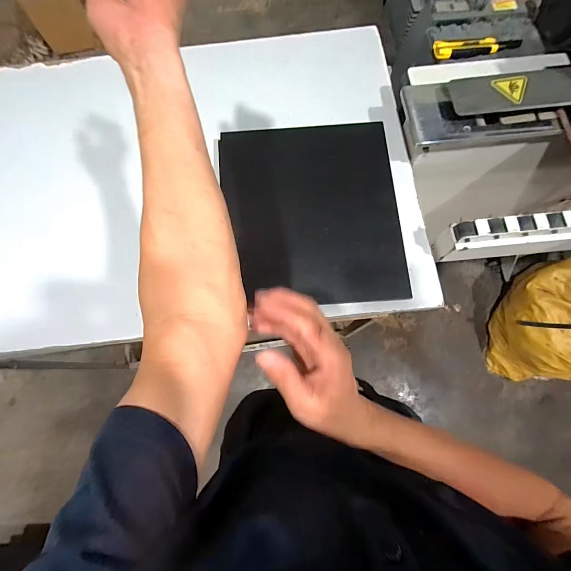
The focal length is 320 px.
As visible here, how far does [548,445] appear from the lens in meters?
1.31

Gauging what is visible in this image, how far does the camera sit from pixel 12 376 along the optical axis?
1546mm

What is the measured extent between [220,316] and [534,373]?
61.44 inches

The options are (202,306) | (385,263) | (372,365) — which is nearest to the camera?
(202,306)

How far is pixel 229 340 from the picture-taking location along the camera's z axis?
265mm

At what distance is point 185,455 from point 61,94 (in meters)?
1.05

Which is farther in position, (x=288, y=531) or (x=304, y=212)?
(x=304, y=212)

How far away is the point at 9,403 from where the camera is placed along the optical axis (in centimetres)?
154.4

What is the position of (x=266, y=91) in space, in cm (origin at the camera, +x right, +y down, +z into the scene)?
(-4.7, -48.1, 78.4)

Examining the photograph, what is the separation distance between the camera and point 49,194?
83.8 centimetres

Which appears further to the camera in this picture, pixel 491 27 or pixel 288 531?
pixel 491 27

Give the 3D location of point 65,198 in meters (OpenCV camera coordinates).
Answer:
(-0.595, -0.237, 0.855)

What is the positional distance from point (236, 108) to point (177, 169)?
0.57 m

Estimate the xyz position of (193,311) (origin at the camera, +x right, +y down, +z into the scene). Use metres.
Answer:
(-0.074, 0.021, 0.255)

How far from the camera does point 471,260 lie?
1.64 metres

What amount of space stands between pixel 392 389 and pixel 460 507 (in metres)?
1.26

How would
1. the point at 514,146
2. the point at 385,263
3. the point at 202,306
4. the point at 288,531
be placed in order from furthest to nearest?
the point at 514,146
the point at 385,263
the point at 202,306
the point at 288,531

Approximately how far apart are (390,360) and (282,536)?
138.2 cm

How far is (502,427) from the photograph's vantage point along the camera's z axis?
4.729 feet

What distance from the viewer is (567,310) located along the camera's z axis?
3.935ft

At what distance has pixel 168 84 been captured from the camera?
271 mm

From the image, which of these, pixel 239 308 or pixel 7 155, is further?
pixel 7 155

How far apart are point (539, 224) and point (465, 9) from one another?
0.56 meters
